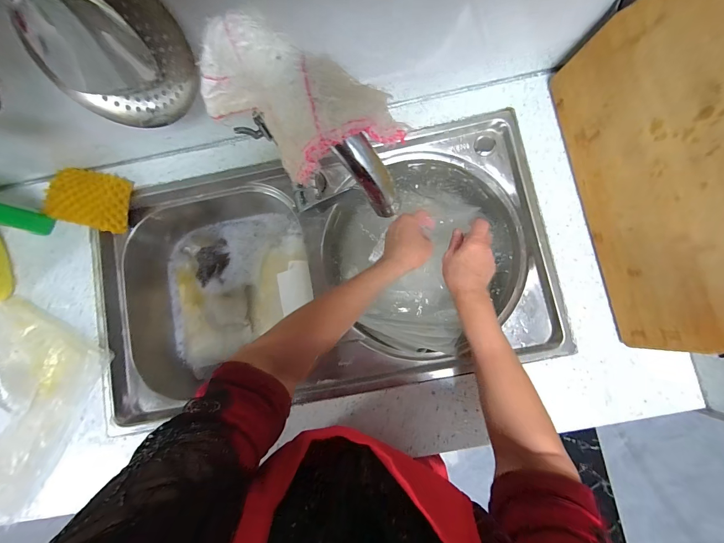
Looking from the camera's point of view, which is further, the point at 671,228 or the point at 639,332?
the point at 639,332

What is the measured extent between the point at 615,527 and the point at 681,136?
1.331 m

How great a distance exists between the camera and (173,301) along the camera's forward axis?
0.660 m

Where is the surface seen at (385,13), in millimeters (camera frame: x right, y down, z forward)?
(43, -471, 580)

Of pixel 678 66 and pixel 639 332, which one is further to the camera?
pixel 639 332

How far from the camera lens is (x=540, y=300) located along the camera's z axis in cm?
51.1

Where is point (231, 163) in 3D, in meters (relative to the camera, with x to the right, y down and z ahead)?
(-0.229, -0.188, 0.557)

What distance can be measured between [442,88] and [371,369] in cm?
48.2

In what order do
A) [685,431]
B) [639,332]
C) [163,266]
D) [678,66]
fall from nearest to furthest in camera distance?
[678,66] < [639,332] < [163,266] < [685,431]

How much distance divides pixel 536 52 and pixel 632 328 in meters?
0.468

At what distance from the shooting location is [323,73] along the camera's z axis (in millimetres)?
185

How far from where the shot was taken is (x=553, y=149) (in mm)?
518

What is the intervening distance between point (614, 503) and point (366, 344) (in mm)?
1181

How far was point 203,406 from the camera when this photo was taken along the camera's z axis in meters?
0.276

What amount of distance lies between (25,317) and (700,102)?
0.920m

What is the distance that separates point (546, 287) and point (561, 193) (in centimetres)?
15.4

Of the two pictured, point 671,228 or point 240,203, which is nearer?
point 671,228

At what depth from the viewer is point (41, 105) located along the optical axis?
460mm

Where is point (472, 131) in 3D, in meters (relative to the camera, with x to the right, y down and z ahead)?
(0.187, -0.237, 0.538)

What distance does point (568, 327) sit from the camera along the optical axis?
49.3 centimetres

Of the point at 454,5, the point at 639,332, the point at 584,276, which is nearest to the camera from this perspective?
the point at 639,332

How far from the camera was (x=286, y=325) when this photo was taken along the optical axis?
38.3 cm

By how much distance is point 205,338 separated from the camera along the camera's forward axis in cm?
62.9
